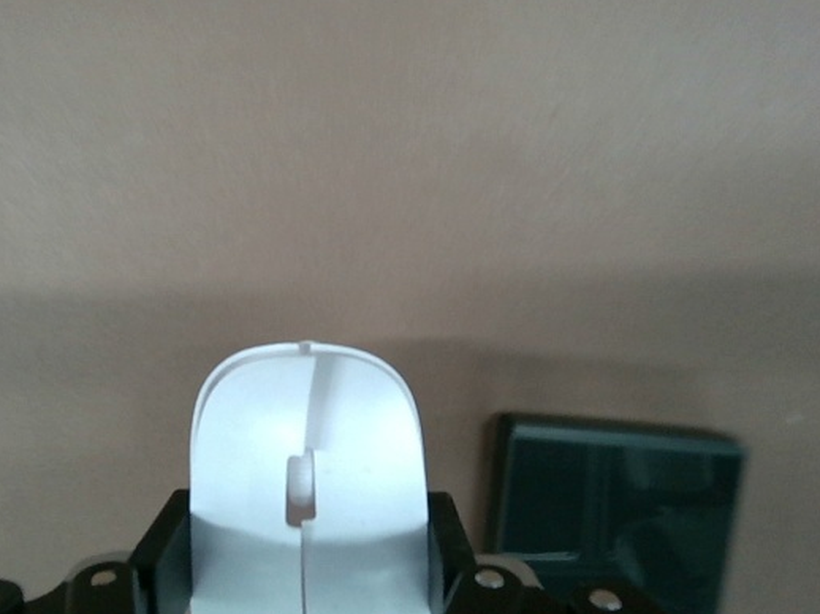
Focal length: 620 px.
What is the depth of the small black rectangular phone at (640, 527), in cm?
18.4
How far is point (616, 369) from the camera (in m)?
0.194
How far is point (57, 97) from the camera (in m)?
0.189
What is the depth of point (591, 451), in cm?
18.2
